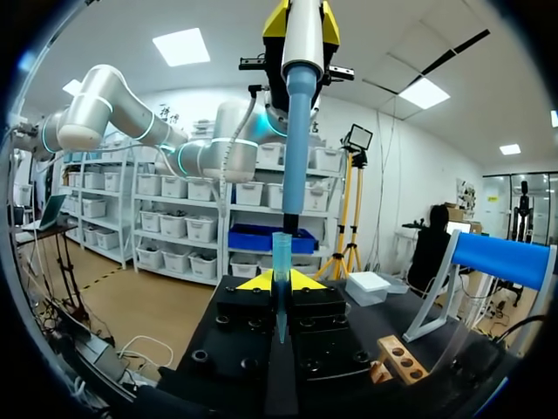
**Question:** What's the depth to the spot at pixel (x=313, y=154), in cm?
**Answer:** 185.5 centimeters from the camera.

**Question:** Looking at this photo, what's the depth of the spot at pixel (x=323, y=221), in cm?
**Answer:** Depth: 235.4 centimeters.

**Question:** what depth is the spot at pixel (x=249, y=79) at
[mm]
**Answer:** I'd say 2064 millimeters.

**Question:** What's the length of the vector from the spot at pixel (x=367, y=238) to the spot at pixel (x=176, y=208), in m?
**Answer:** 2.660 meters

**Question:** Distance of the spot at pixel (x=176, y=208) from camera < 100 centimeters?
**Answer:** No.

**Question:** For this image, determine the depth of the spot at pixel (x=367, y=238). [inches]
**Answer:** The spot at pixel (x=367, y=238) sits about 95.9 inches away.

